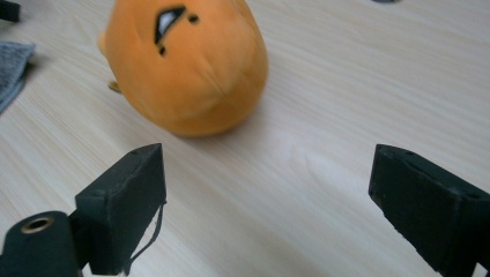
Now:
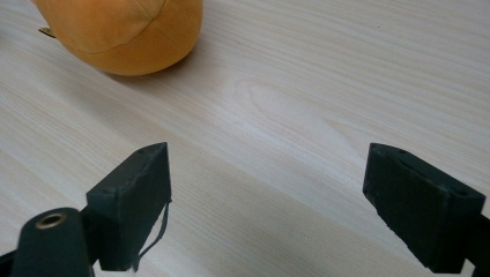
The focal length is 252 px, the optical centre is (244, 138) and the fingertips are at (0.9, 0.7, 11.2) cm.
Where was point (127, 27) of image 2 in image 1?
[200, 103]
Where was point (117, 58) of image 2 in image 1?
[182, 124]
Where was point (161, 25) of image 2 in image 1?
[230, 100]
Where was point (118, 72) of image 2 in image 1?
[180, 132]
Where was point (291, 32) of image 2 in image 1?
[350, 95]
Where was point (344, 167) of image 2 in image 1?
out of view
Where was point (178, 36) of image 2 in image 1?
[243, 105]
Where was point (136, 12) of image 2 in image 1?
[211, 90]
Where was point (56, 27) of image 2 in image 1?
[125, 88]
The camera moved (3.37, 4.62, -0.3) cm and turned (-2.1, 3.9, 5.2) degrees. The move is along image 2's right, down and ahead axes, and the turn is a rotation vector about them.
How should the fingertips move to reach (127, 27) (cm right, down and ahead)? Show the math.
Match in image 1: (200, 103)
Lens distortion: small
With the camera's turn undone = (200, 103) rotated by (2.1, -3.9, -5.2) degrees = (178, 98)
Disparity in y = 98 - 27 = 71 px
Pixels from centre = 98 - 138 = -40 px
Depth = (focal length * move down - pixels from centre * move ahead) / disparity = (252 * 4.62 - (-40) * (-0.3)) / 71 = (1164.24 - 12) / 71 = 1152.24 / 71 = 16.2 cm
Right of the camera = (x - centre x) * depth / focal length = (127 - 244) * 16.2 / 252 = -7.5 cm
Down from the camera = (y - centre y) * depth / focal length = (27 - 138) * 16.2 / 252 = -7.1 cm
Offset = (right, down, depth) - fingertips = (-7.5, -7.1, 16.2) - (0.9, 0.7, 11.2) = (-8.4, -7.8, 5.0) cm
Is that point where the fingertips would close? no
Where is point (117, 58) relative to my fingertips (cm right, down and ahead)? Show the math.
Match in image 1: (182, 124)
Lens distortion: small
With the camera's turn undone = (182, 124) rotated by (2.1, -3.9, -5.2) degrees = (162, 121)
Disparity in y = 121 - 58 = 63 px
Pixels from centre = 121 - 138 = -17 px
Depth = (focal length * move down - pixels from centre * move ahead) / disparity = (252 * 4.62 - (-17) * (-0.3)) / 63 = (1164.24 - 5.1) / 63 = 1159.14 / 63 = 18.4 cm
Right of the camera = (x - centre x) * depth / focal length = (117 - 244) * 18.4 / 252 = -9.3 cm
Down from the camera = (y - centre y) * depth / focal length = (58 - 138) * 18.4 / 252 = -5.8 cm
Offset = (right, down, depth) - fingertips = (-9.3, -5.8, 18.4) - (0.9, 0.7, 11.2) = (-10.2, -6.5, 7.2) cm
Is that point where the fingertips would close? no
